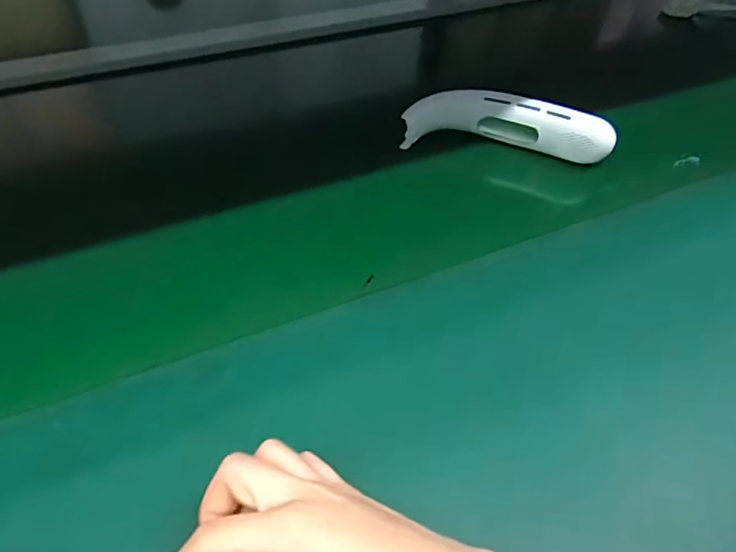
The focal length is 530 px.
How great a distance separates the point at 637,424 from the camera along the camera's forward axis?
2.210 ft

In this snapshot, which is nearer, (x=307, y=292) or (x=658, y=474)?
(x=307, y=292)

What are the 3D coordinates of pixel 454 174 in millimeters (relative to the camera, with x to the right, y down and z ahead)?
(87, -103, 533)

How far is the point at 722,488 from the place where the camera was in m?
0.625

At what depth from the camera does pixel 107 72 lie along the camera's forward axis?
0.619m

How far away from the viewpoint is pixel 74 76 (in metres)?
0.594

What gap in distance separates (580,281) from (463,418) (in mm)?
259

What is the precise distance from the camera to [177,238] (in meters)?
0.458

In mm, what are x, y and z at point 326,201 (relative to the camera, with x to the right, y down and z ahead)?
(-41, -72, 512)

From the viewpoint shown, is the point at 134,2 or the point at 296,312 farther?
the point at 134,2

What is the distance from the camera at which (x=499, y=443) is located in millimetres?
741

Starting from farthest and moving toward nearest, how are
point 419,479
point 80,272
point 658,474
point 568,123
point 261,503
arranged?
point 419,479 → point 658,474 → point 568,123 → point 80,272 → point 261,503

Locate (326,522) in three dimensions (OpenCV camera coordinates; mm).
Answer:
(-18, 106, 227)

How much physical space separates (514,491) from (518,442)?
66mm

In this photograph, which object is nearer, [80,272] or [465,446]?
[80,272]

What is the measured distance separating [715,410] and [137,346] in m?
0.642

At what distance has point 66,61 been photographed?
0.607 metres

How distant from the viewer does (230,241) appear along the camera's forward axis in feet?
1.574

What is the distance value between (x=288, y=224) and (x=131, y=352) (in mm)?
177

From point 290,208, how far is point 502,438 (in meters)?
0.459

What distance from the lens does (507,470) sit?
724 millimetres

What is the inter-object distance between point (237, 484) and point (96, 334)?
24.1cm

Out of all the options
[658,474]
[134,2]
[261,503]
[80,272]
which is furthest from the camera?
[134,2]
